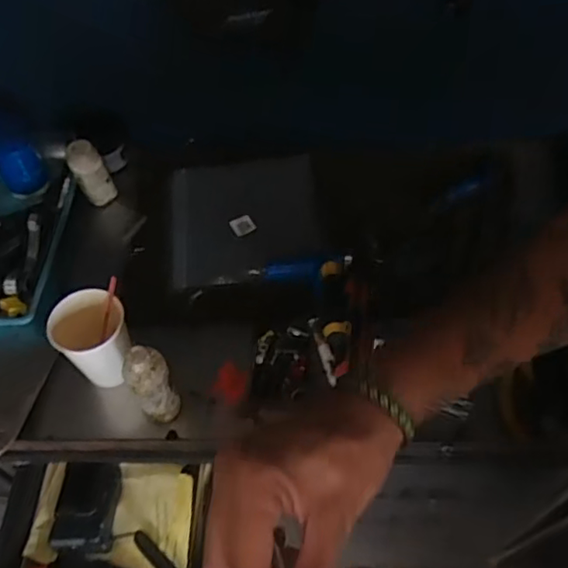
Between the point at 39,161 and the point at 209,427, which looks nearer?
the point at 209,427

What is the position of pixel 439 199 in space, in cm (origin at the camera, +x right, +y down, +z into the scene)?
(19.7, -10.7, 76.7)

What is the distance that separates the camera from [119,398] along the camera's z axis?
64.5 cm

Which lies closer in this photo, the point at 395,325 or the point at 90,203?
the point at 395,325

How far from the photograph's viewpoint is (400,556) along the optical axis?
4.345 ft

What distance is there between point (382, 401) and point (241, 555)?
0.106 meters

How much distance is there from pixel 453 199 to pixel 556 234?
0.412 m

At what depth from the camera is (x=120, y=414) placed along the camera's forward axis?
0.643 metres

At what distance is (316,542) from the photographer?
0.970 ft

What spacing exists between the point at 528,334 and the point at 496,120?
0.512 meters

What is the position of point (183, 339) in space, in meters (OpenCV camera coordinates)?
(-0.112, 0.062, 0.677)

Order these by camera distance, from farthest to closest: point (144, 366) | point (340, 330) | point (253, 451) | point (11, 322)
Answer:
point (11, 322) > point (340, 330) > point (144, 366) > point (253, 451)

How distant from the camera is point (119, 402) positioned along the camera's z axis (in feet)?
2.114

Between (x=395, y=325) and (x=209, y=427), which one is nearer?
(x=209, y=427)

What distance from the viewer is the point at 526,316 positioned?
0.362 meters

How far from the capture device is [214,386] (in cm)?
64.3

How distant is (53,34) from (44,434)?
0.434 m

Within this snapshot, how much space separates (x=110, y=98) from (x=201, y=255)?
0.233 m

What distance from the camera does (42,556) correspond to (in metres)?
0.744

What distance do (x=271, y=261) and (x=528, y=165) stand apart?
348mm

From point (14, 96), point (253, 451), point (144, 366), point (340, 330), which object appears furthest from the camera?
point (14, 96)

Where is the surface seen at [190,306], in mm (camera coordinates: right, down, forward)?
(-108, 27, 702)

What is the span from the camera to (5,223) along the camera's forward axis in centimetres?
75.9
